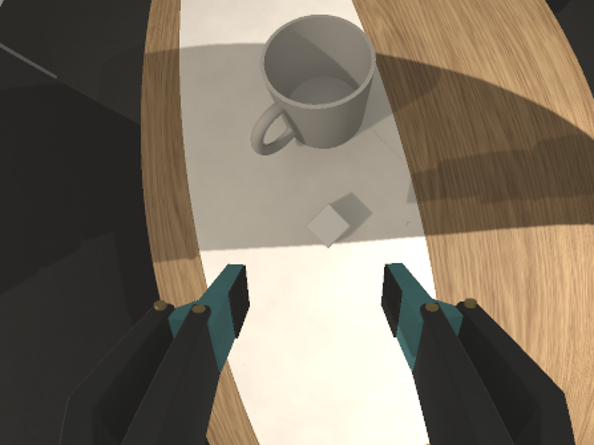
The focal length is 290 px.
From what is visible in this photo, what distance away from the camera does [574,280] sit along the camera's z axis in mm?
232

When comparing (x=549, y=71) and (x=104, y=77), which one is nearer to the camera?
(x=549, y=71)

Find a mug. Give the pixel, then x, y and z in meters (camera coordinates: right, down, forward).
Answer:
[315,77], at (0.018, -0.149, 0.272)

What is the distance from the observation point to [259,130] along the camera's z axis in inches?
7.76

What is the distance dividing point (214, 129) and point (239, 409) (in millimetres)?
317

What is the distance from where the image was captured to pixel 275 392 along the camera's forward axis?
0.913ft

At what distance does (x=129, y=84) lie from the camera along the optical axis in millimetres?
1315

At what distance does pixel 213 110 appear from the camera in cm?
29.1

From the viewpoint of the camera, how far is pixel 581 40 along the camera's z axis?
0.935m

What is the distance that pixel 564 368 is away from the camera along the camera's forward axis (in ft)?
0.754

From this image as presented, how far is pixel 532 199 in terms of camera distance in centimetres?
24.4

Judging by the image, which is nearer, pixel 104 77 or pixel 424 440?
pixel 424 440

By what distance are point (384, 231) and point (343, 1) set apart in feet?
0.901

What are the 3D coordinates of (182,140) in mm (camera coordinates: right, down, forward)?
(-129, -89, 297)

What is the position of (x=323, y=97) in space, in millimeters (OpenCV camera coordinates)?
(26, -125, 270)

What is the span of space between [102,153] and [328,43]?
631mm

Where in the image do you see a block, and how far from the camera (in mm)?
(328, 225), 245 mm

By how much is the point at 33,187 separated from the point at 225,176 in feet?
1.387
